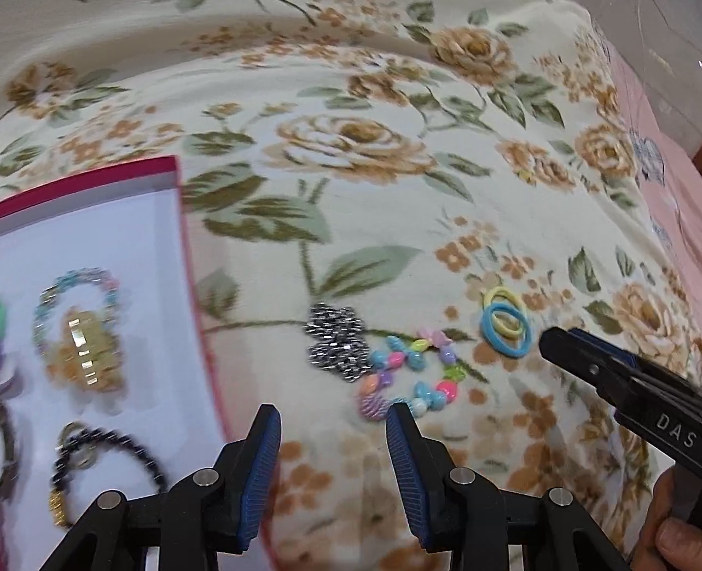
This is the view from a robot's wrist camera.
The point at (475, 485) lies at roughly 6.9 centimeters from the camera.
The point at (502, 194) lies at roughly 31.7 centimeters from the camera.
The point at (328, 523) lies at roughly 12.4 centimeters from the camera.
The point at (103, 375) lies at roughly 11.9 centimeters from the camera.
